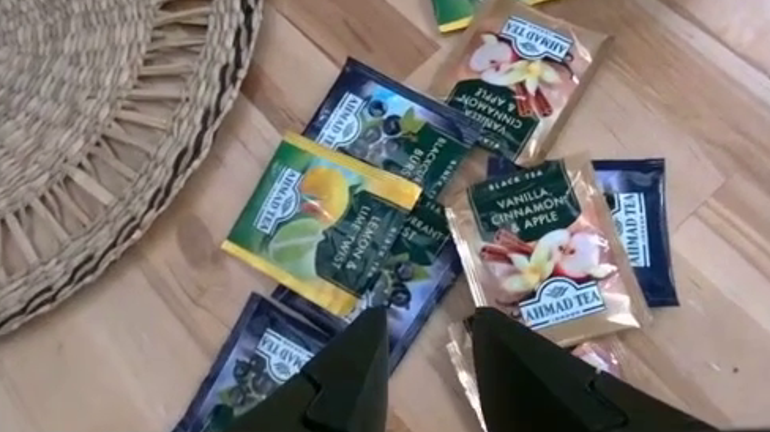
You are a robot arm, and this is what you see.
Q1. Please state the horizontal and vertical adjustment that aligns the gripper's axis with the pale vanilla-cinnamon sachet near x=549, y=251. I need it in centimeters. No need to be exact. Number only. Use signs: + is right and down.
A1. 5, 2

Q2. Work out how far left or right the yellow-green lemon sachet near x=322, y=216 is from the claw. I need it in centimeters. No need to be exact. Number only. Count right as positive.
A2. -4

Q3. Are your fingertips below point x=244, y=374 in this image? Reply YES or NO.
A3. NO

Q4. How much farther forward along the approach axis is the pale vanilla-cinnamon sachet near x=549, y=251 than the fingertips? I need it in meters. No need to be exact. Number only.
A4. 0.09

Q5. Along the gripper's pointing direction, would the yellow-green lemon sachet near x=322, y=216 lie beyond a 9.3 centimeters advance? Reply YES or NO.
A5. YES

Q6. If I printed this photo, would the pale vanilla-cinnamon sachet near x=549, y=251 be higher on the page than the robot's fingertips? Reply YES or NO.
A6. YES

